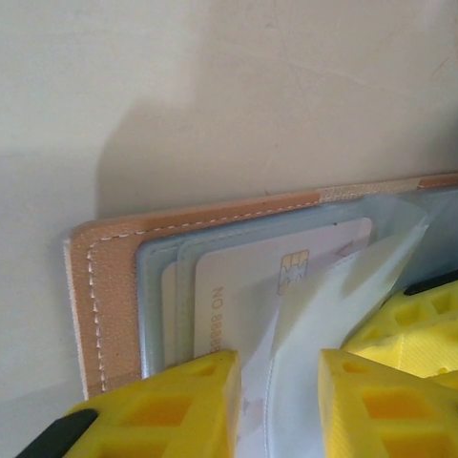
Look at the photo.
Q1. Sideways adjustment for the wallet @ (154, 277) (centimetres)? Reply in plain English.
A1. I need to move sideways to line up with the wallet @ (154, 277), and the move is 2.5 centimetres left.

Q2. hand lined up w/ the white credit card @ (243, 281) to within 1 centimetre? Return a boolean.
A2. false

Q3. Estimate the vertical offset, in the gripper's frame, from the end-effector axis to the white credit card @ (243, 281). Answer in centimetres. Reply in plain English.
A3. The TCP, moving up or down in gripper coordinates to center on the white credit card @ (243, 281), needs to go 2.2 centimetres up.

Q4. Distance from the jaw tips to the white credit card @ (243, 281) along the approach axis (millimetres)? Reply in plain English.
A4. For the fingertips to be even with the white credit card @ (243, 281), the arm must advance 5 millimetres.

